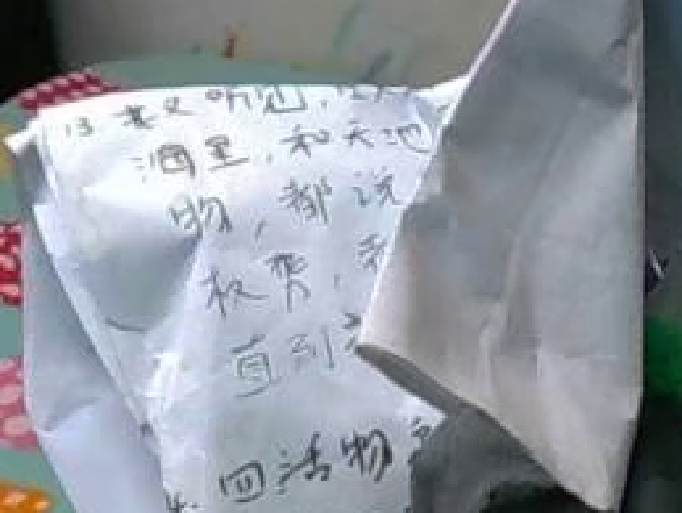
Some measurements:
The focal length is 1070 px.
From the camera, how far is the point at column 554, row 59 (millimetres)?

85 mm.

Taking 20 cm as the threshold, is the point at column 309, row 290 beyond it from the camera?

No.

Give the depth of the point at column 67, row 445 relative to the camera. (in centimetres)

12.8 cm.

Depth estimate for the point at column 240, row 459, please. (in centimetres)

11.0 cm.

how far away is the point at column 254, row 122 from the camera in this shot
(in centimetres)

13.4 cm.

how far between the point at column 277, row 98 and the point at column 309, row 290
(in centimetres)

2.9 cm.

